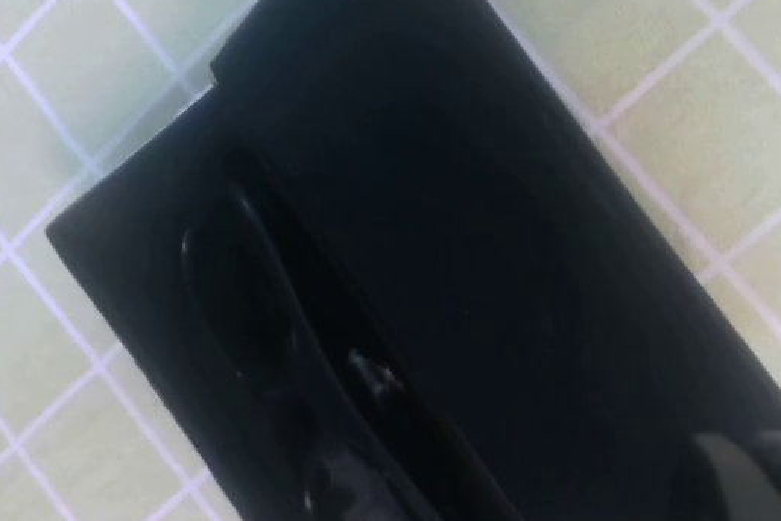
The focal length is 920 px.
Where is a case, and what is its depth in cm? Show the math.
Location: (534, 260)
Endpoints: (218, 479), (615, 178)
Apparent size = √((615 − 218)² + (479 − 178)²) = 498 px
Actual size ≈ 12.4 cm
Depth = focal length × actual size ÷ apparent size = 920 × 12.4 ÷ 498 = 22.9 cm
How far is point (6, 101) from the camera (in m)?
0.293
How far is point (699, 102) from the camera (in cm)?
23.9
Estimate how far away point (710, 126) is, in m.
0.239
